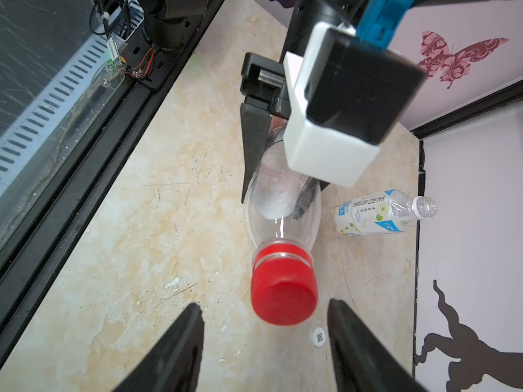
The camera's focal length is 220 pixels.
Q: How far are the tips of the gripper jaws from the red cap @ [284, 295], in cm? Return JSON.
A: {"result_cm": 1.1}
